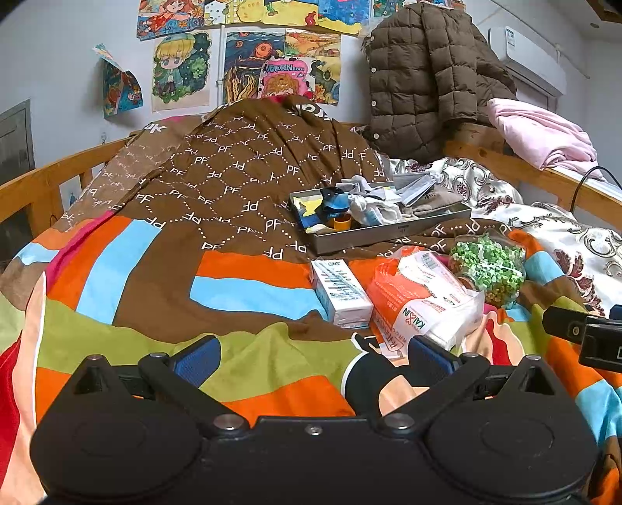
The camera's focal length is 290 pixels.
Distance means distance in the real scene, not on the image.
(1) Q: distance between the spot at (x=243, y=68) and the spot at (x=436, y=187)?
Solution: 0.998 metres
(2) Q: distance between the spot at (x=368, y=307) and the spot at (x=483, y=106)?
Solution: 0.889 metres
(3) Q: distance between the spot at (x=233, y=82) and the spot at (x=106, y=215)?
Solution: 1.004 metres
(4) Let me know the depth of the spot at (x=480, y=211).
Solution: 0.561 metres
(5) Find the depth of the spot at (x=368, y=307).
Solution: 0.352 metres
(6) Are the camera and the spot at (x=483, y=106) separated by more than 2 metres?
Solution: nope
